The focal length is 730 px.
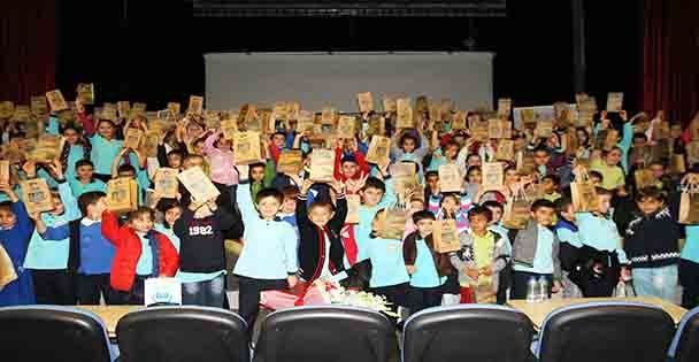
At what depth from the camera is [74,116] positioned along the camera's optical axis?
7.99 m

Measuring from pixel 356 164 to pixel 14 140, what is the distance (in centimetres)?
316

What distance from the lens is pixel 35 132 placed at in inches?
292

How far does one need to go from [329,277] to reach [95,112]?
186 inches

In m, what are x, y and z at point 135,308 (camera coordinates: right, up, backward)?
(-1.08, -0.65, -3.71)

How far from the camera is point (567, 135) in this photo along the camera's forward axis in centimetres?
765

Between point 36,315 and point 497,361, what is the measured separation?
1732mm

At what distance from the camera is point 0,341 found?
8.87 feet

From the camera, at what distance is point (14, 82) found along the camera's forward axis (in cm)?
1020

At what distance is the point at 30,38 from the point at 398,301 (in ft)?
25.0

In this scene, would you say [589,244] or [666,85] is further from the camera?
[666,85]

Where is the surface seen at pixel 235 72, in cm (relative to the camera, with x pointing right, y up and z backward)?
(-183, 173, -1174)

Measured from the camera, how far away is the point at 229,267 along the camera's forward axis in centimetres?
641

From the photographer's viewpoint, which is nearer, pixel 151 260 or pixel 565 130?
pixel 151 260

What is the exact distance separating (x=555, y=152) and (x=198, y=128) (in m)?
3.76

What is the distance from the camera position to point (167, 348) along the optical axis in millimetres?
2791

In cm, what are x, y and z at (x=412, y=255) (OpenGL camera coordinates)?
(44, -52, -512)

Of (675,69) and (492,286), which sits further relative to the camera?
(675,69)

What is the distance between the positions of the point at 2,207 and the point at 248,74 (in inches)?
275

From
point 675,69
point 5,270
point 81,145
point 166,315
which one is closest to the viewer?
point 166,315

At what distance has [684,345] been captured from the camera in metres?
2.86

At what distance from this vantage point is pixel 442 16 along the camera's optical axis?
11.9m

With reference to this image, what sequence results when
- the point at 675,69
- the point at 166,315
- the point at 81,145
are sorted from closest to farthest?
the point at 166,315
the point at 81,145
the point at 675,69
